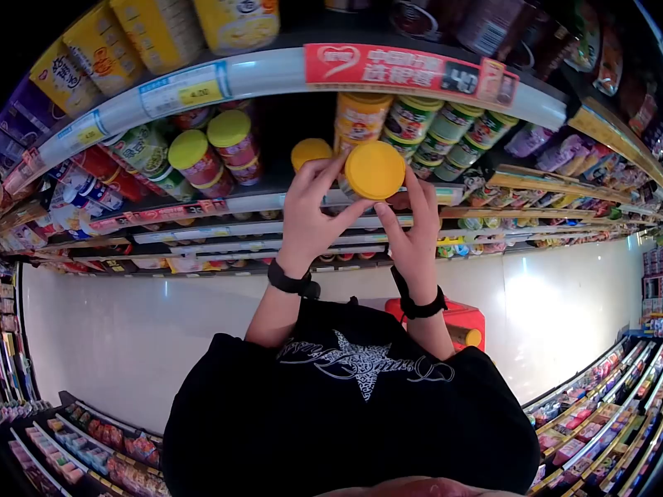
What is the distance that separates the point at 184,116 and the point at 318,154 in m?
0.216

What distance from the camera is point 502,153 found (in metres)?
0.342

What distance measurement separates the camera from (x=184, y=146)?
298 mm

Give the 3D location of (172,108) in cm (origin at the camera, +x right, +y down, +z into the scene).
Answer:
(-14.9, -13.0, 17.6)

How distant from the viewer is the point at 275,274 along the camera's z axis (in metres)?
0.312

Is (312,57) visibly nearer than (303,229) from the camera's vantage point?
Yes

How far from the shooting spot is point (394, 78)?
0.173 meters

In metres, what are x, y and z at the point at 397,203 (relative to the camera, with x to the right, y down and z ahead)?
(0.086, -0.059, 0.321)

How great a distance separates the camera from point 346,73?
0.169m

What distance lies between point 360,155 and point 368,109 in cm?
6.3

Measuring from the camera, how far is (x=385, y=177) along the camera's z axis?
0.260m

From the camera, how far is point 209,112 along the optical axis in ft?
1.009

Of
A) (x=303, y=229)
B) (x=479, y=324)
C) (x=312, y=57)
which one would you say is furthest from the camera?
(x=479, y=324)

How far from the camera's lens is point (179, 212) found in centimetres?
43.4

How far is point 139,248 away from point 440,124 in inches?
48.39

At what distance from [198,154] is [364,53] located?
261mm

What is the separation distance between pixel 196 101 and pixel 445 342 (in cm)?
43.4

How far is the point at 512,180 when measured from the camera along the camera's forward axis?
1.261 feet

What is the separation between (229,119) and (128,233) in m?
0.568

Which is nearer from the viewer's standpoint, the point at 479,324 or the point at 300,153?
the point at 300,153

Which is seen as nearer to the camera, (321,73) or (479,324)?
(321,73)

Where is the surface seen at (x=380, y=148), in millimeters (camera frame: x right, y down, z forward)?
(52, -108, 255)

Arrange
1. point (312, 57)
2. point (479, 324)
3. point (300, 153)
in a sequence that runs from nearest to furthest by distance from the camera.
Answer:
1. point (312, 57)
2. point (300, 153)
3. point (479, 324)
